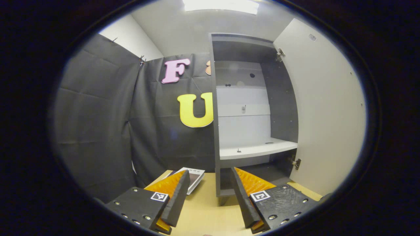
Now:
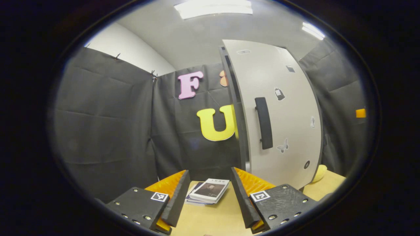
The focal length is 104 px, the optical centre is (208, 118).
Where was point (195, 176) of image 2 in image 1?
[170, 164]
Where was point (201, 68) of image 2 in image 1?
[189, 56]
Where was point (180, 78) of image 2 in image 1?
[167, 63]
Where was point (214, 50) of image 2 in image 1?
[205, 41]
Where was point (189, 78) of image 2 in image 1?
[175, 64]
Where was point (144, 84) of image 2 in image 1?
[131, 67]
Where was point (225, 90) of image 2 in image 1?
[209, 78]
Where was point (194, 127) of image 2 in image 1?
[173, 111]
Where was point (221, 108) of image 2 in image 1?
[202, 95]
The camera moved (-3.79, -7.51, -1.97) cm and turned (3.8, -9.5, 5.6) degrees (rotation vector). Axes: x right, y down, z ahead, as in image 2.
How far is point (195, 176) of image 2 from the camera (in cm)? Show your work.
Match in image 1: (170, 164)
Lens distortion: too large to triangulate
Depth by eye ≈ 89.1 cm
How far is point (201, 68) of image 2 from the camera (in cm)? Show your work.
Match in image 1: (189, 56)
Lens distortion: too large to triangulate
Depth by eye ≈ 114.7 cm
